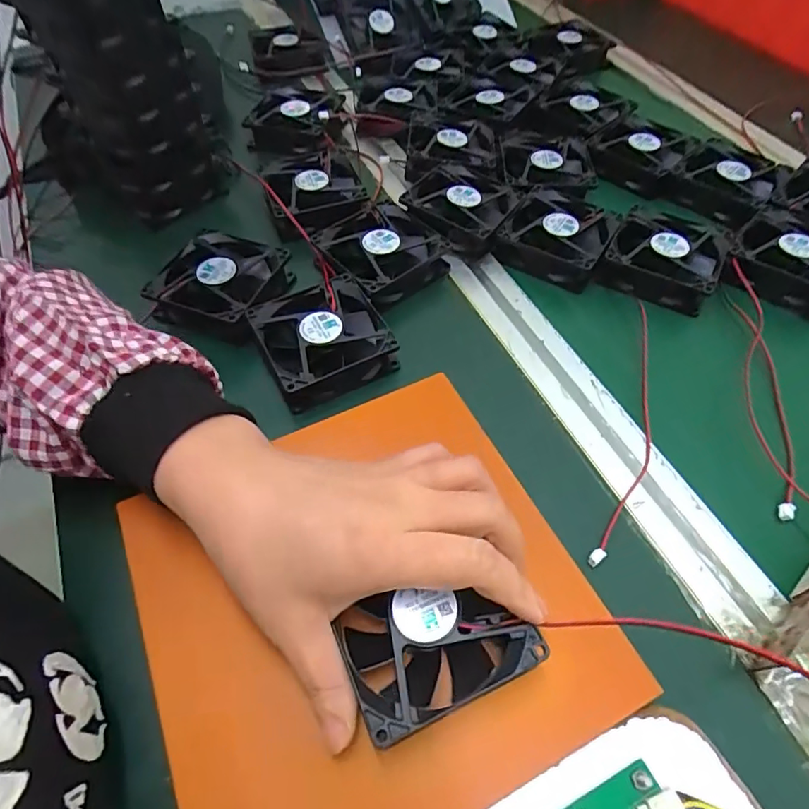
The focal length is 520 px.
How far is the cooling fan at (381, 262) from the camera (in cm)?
40.4
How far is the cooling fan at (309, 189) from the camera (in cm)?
44.2
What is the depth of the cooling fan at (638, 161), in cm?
48.5
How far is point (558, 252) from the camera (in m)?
0.409
